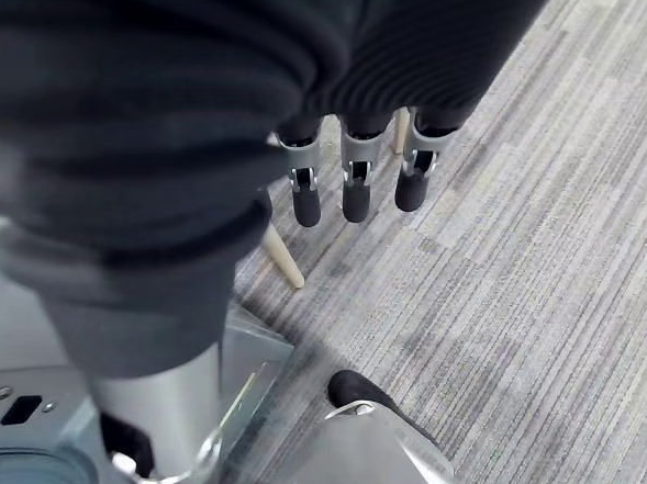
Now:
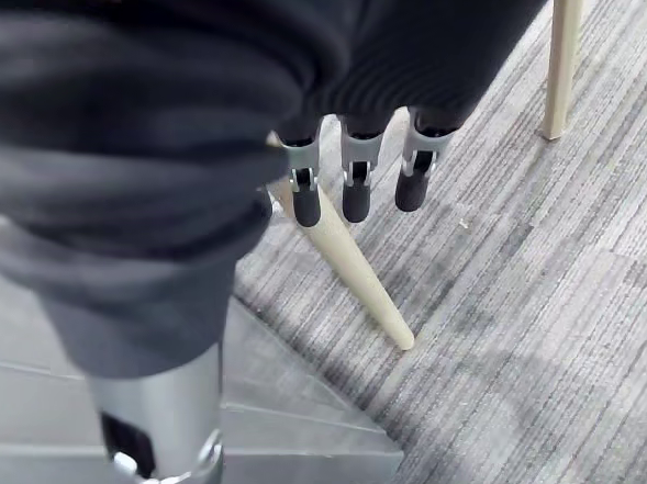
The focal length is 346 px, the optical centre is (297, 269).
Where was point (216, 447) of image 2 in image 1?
on the gripper
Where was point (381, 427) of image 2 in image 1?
[281, 335]
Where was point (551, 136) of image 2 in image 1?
[395, 150]
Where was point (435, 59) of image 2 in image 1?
on the gripper
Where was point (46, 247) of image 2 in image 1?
on the gripper
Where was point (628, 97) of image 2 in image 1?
hidden
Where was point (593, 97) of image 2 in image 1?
hidden
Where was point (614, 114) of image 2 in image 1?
hidden
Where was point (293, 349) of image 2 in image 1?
hidden
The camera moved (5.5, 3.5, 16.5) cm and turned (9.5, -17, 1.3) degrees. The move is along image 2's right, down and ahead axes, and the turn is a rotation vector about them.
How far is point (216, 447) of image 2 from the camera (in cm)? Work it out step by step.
Match in image 1: it moves with the camera, so can't triangulate
Depth by eye ≈ 7.6 cm
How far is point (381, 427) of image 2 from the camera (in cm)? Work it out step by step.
Match in image 1: (281, 335)
Lens distortion: small
Corrected for the turn = (281, 335) rotated by (-9.5, 17, -1.3) degrees = (390, 400)
Disparity in y = 400 − 427 = -27 px
Pixels from centre = 400 − 269 = 131 px
Depth = (focal length × move down − pixels from centre × move ahead) / disparity = (346 × 3.5 − 131 × 16.5) / (-27) = (1211 − 2161.5) / (-27) = -950.5 / (-27) = 35.2 cm
